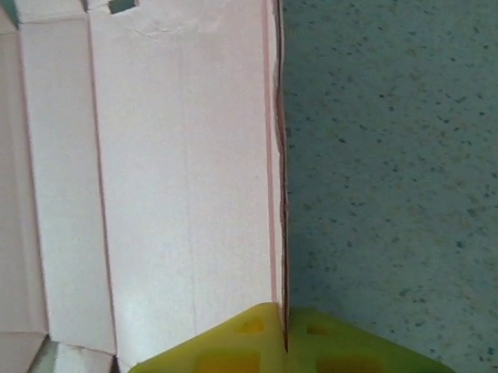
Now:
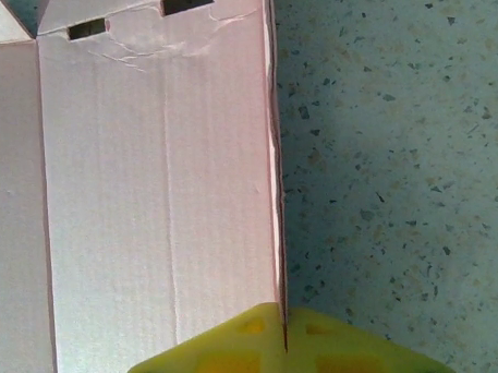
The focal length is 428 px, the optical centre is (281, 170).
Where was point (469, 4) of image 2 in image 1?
[403, 103]
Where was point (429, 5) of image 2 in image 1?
[381, 96]
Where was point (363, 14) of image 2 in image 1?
[342, 87]
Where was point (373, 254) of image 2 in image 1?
[303, 233]
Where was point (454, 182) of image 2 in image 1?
[366, 203]
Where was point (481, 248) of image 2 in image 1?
[370, 248]
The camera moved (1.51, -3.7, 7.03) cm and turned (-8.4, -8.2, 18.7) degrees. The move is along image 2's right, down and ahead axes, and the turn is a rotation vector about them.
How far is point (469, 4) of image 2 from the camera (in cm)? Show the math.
Same point in image 1: (403, 103)
Lens distortion: small
With the camera's turn undone = (403, 103) rotated by (8.4, 8.2, -18.7) degrees = (436, -18)
Shift in x = 436 - 469 = -33 px
Pixels from centre = 436 - 281 = 155 px
Depth = (focal length * move right - pixels from centre * move ahead) / shift = (428 * 1.51 - 155 * 7.03) / (-33) = (646.28 - 1089.65) / (-33) = -443.37 / (-33) = 13.4 cm
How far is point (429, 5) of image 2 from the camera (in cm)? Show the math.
Same point in image 1: (381, 96)
Lens distortion: small
With the camera's turn undone = (381, 96) rotated by (8.4, 8.2, -18.7) degrees = (410, -16)
Shift in y = -16 - 5 = -21 px
Pixels from centre = -16 - 170 = -186 px
Depth = (focal length * move down - pixels from centre * move ahead) / shift = (428 * (-3.7) - (-186) * 7.03) / (-21) = (-1583.6 - (-1307.58)) / (-21) = -276.02 / (-21) = 13.1 cm
